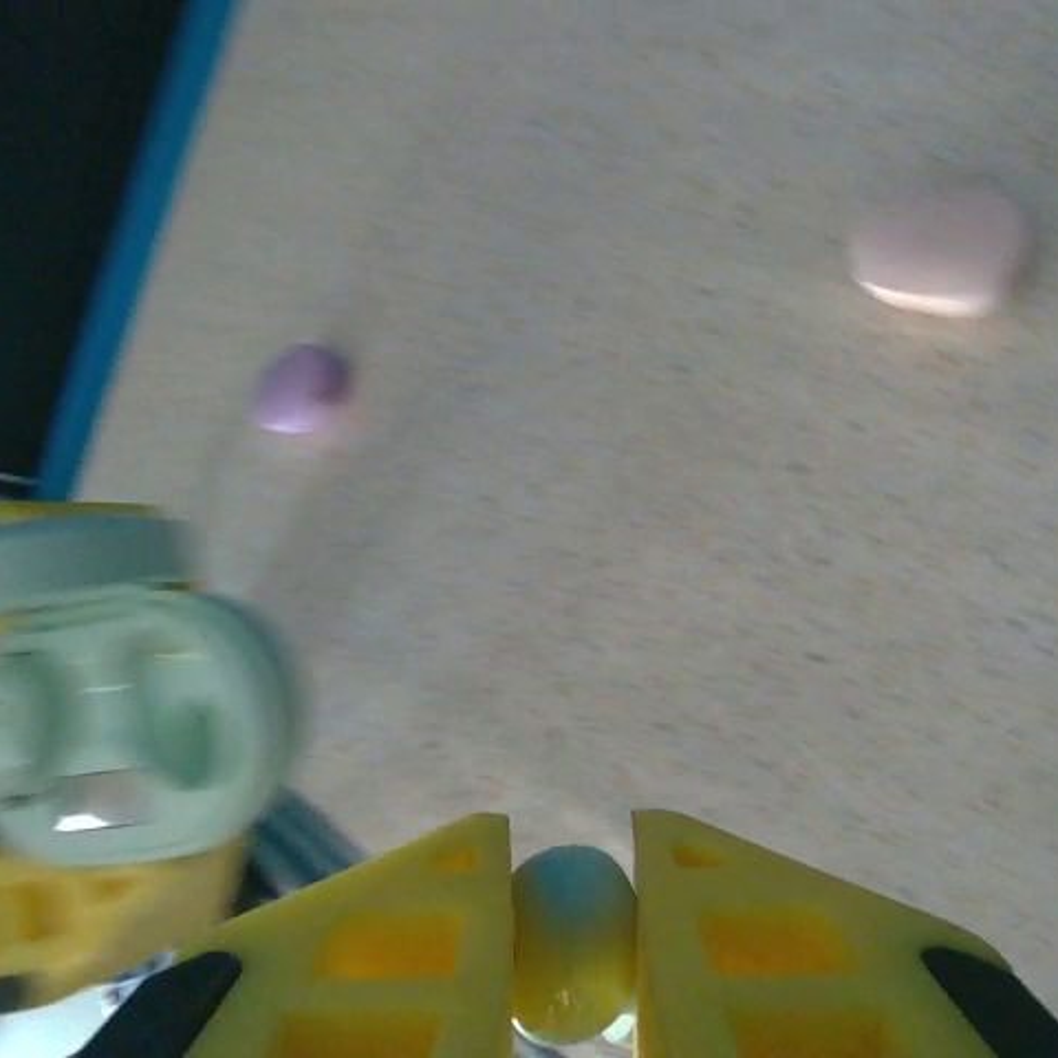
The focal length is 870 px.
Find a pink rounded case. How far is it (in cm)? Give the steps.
Location: (937, 247)
Endpoints: (852, 234), (1026, 263)
Apparent size = √((1026 - 852)² + (263 - 234)²) = 176 px
True size ≈ 6.0 cm
Depth = focal length × true size / apparent size = 870 × 6.0 / 176 = 29.7 cm
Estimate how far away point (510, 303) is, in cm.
43.7
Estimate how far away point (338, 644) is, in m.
0.473
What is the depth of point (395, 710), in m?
0.443
